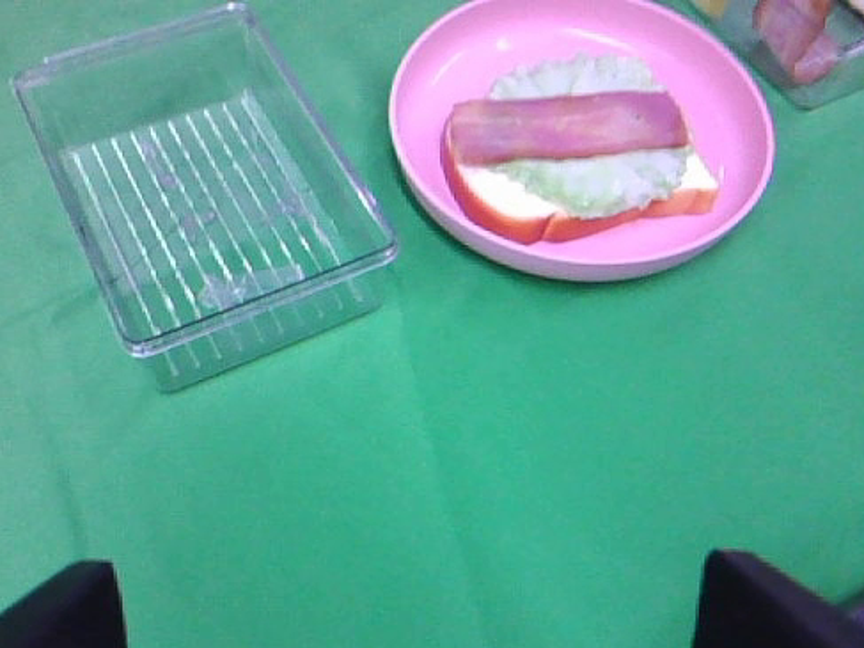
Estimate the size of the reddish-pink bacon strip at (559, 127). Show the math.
Actual size ≈ 12.7 cm
Opposite edges: (450, 134), (682, 120)
Size in pixels = √((682 − 450)² + (134 − 120)²) = 232 px
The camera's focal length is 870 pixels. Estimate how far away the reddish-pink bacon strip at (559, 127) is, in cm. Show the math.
Distance = focal length × actual size / size in pixels = 870 × 12.7 / 232 = 47.6 cm
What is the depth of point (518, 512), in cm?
39.7
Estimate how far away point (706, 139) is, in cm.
50.6
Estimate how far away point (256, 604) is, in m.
0.37
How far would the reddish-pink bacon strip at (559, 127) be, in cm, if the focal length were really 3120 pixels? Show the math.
Distance = focal length × actual size / size in pixels = 3120 × 12.7 / 232 = 170.8 cm
